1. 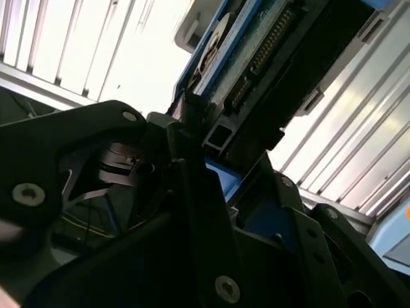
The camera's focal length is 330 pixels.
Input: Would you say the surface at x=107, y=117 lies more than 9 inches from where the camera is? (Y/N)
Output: N
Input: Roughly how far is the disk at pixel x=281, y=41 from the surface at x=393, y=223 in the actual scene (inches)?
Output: About 20.6 inches apart.
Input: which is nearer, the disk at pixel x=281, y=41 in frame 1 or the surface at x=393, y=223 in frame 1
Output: the disk at pixel x=281, y=41 in frame 1
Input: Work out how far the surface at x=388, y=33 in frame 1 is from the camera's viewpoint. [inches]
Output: Approximately 16.3 inches.
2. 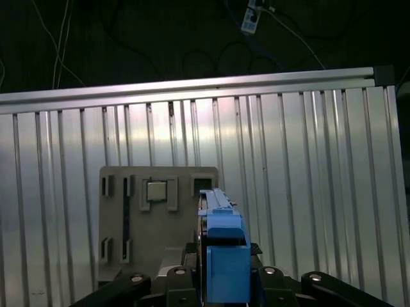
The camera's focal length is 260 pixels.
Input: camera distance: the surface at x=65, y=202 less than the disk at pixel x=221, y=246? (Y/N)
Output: N
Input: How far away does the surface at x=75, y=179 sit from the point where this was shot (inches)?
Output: It's about 17.7 inches away.
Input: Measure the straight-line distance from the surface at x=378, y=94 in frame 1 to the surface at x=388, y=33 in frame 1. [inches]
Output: I'd say 3.3 inches.
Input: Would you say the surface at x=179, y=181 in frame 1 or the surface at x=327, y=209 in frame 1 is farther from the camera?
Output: The surface at x=327, y=209 in frame 1 is the more distant one.
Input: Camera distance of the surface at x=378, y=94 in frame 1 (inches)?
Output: Around 18.1 inches.
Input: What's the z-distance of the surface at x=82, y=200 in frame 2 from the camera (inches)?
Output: Depth: 17.7 inches.
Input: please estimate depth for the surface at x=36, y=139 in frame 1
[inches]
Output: Estimated at 3.3 inches.
